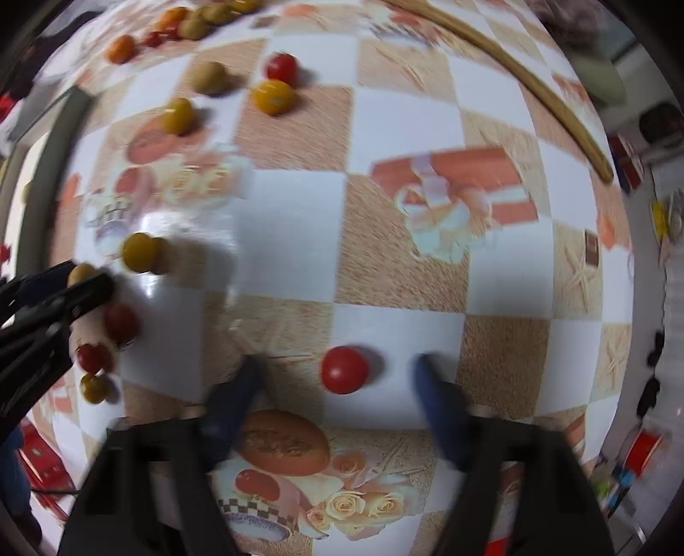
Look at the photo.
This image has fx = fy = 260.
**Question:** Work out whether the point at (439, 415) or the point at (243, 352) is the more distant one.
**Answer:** Farther: the point at (243, 352)

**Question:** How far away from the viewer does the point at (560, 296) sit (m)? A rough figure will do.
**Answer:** 0.12 m from the camera.

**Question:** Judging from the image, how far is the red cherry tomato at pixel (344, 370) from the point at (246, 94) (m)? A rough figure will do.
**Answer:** I'd say 0.16 m.

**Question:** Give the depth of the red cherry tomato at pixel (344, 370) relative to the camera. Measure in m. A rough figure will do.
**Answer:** 0.10 m.

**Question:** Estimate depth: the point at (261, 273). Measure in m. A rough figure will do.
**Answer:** Estimated at 0.12 m.

